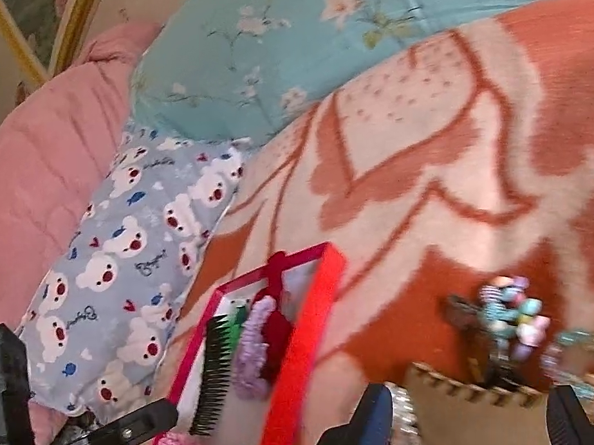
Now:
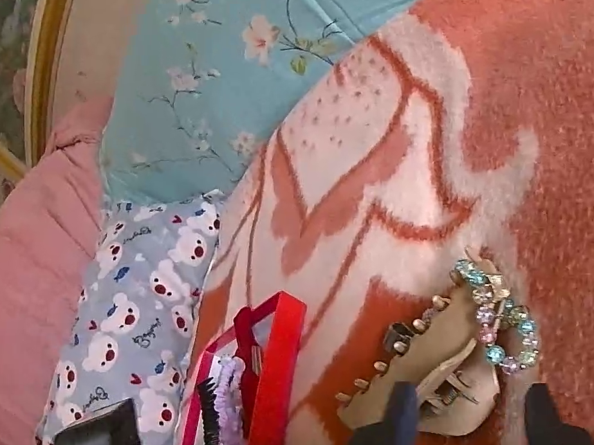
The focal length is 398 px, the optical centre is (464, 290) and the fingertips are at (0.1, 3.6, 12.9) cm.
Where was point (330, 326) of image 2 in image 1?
[376, 282]
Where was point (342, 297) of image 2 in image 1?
[392, 258]
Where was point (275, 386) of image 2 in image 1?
[310, 329]
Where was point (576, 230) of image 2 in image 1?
out of view
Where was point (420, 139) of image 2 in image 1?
[487, 134]
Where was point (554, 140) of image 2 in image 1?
out of view
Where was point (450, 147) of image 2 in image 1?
[518, 148]
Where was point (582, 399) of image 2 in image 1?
out of view
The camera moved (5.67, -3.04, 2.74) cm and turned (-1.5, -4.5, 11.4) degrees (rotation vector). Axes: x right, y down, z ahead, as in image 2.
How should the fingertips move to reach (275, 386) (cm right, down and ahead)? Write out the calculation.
In image 1: (310, 329)
Lens distortion: too large to triangulate
Depth ≈ 27.7 cm
Right of the camera ≈ -14.7 cm
Down from the camera ≈ 7.4 cm
Offset = (right, down, depth) − fingertips = (-14.7, 7.4, 27.7) − (0.1, 3.6, 12.9) = (-14.8, 3.8, 14.8) cm
Is that point where the fingertips would close? no
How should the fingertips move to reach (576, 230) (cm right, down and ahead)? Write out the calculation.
In image 1: out of view, so can't triangulate
Depth ≈ 18.1 cm
Right of the camera ≈ 5.3 cm
Down from the camera ≈ -2.8 cm
Offset = (right, down, depth) − fingertips = (5.3, -2.8, 18.1) − (0.1, 3.6, 12.9) = (5.2, -6.4, 5.2) cm
Is that point where the fingertips would close? no
